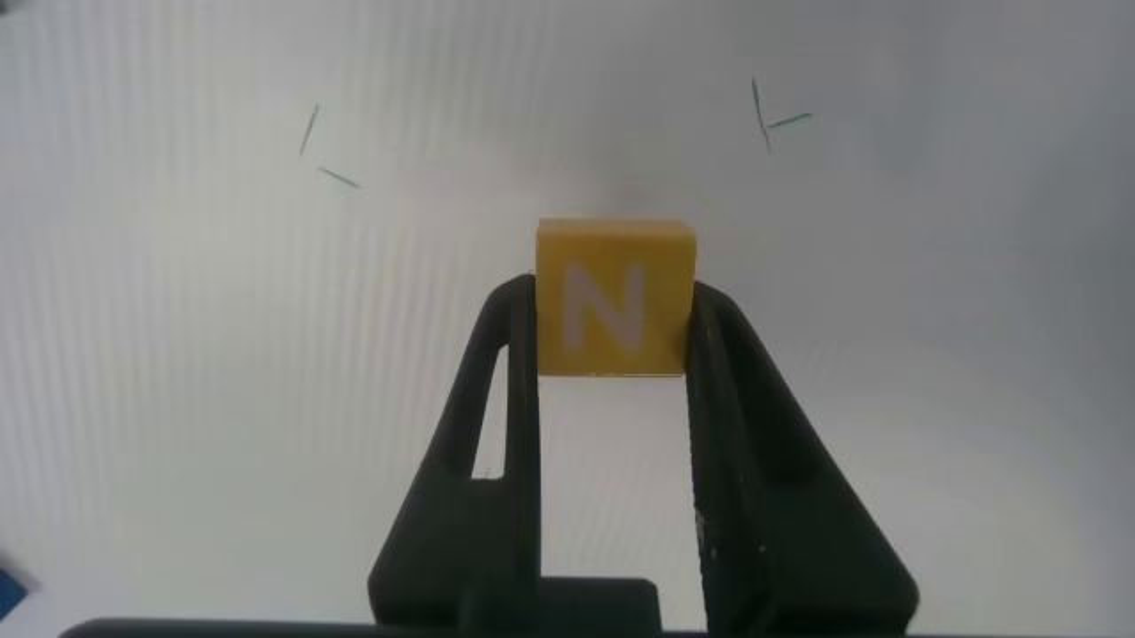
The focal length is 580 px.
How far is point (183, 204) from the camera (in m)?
0.144
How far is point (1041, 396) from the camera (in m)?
0.182
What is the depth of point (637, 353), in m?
0.111
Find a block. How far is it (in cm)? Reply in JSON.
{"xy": [612, 263], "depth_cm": 10.5}
